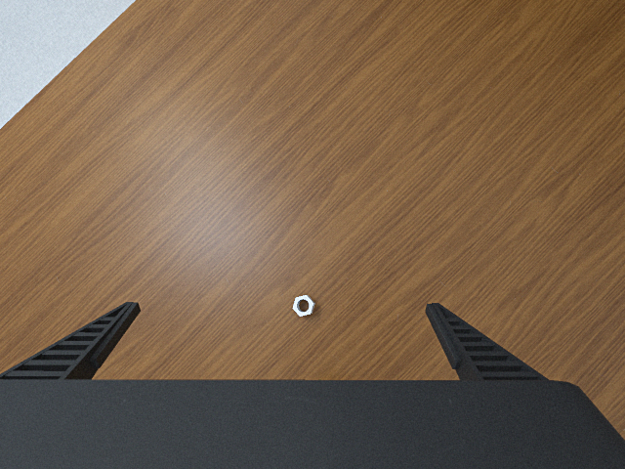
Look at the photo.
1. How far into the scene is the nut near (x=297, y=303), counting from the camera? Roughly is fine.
31cm
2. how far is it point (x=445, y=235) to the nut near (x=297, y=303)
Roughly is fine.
16cm
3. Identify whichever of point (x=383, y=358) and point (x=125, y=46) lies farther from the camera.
Point (x=125, y=46)
